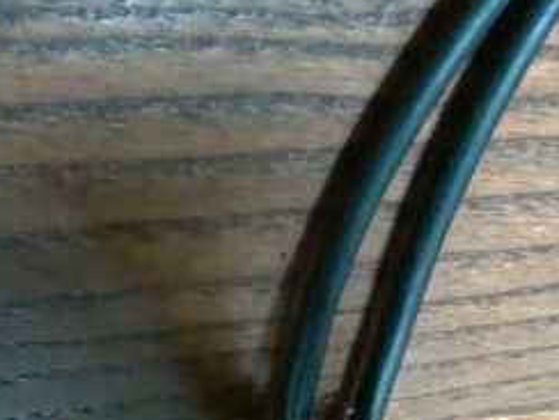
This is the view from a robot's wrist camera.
<question>Going by depth from the camera, is the spot at x=424, y=24 the nearer one relative to the spot at x=541, y=297? True or false?</question>
<answer>True.</answer>
<question>I'm trying to figure out if the spot at x=303, y=389 or the spot at x=319, y=67 is closer to the camera. Which?</question>
<answer>The spot at x=319, y=67.</answer>
<question>How distant is the spot at x=541, y=297 from the spot at x=450, y=5? Round it.</question>
<answer>2 inches.</answer>
<question>Estimate the distance between the camera and the spot at x=450, y=5. Round it.</question>
<answer>3 inches.</answer>
<question>Checking: how far is the spot at x=14, y=299 from my camera right now? Round it.</question>
<answer>3 inches.</answer>
<question>Work out how far the spot at x=207, y=324 is from the camera's viewpoint. Round it.</question>
<answer>3 inches.</answer>
